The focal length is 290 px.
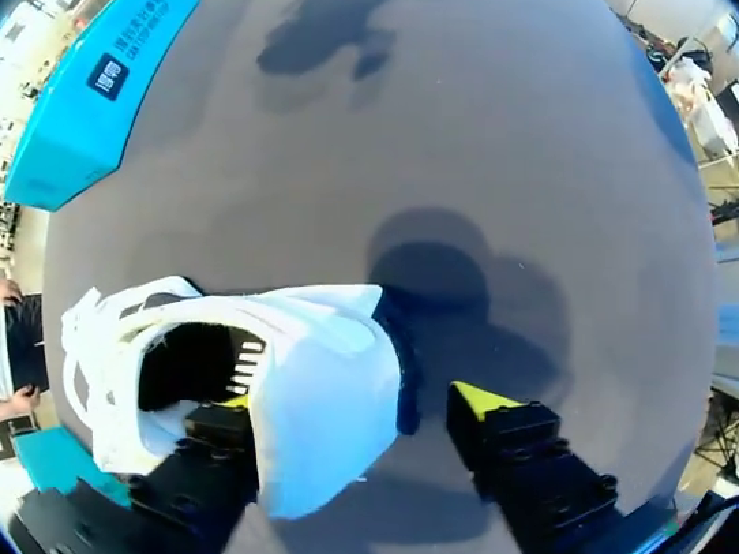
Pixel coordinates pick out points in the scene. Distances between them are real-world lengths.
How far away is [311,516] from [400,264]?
203 mm

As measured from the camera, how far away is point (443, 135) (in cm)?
17.0

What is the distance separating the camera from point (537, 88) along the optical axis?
16.1 cm

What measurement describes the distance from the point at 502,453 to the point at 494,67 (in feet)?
0.810

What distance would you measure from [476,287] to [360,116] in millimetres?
138

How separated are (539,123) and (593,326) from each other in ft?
0.479

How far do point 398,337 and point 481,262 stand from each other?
0.215 ft

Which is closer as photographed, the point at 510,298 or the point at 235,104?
the point at 510,298

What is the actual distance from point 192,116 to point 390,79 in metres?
0.191

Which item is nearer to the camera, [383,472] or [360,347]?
[360,347]

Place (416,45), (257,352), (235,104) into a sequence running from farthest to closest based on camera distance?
1. (235,104)
2. (416,45)
3. (257,352)

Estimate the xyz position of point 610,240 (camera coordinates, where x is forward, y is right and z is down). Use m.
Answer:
(0.146, 0.165, -0.025)

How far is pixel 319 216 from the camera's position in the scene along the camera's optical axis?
179 millimetres

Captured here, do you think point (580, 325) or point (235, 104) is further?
point (235, 104)

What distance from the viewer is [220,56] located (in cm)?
21.6

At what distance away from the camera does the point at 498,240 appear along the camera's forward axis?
16.0 cm

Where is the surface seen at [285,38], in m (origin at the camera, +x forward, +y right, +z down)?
(0.202, -0.083, -0.233)

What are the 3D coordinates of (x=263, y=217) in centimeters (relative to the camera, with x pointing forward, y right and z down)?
(18.5, -7.2, -4.0)

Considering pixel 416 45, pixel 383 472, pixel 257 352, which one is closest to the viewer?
pixel 257 352

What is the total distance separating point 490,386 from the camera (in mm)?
154

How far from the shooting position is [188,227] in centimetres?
19.7

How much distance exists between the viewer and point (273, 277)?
0.592 ft

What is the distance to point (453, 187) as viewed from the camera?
0.547 feet
